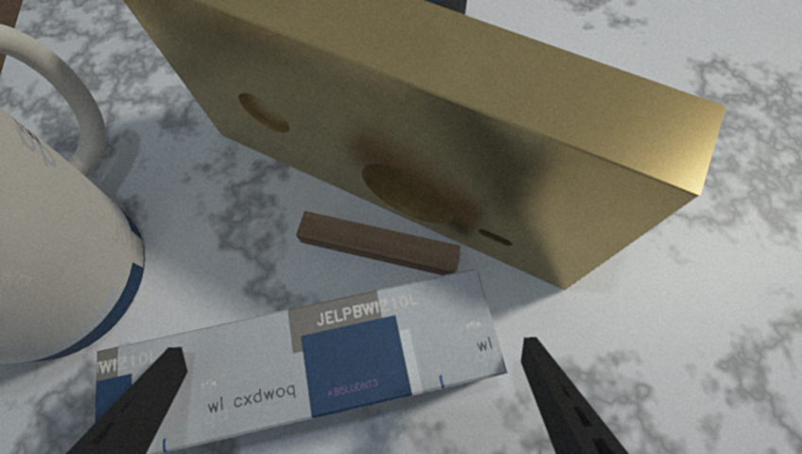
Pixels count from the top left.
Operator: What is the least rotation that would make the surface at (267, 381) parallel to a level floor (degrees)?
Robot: 0
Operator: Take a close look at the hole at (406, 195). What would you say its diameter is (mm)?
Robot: 44
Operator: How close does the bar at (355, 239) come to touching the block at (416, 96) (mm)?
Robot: 5
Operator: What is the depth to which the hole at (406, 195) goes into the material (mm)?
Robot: 13
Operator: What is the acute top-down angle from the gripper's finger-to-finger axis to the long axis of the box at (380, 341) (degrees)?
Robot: 10
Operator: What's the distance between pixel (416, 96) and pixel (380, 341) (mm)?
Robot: 78
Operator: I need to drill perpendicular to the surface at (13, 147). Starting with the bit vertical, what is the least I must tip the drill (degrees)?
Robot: 88
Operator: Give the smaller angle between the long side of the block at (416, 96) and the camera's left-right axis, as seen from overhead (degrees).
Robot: 27
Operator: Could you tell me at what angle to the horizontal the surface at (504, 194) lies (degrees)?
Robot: 90
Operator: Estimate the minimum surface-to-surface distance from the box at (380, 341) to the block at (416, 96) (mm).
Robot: 24
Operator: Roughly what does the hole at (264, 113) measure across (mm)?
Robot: 24
